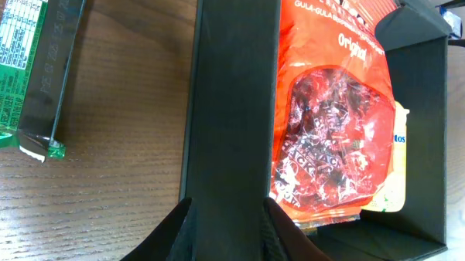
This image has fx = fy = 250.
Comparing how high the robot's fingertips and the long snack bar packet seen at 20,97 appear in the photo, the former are lower.
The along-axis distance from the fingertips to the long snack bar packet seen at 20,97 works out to 3.2 cm.
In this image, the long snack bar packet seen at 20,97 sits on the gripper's left.
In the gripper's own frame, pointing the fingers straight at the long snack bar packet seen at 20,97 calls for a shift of 9.0 cm left and 3.4 cm up.
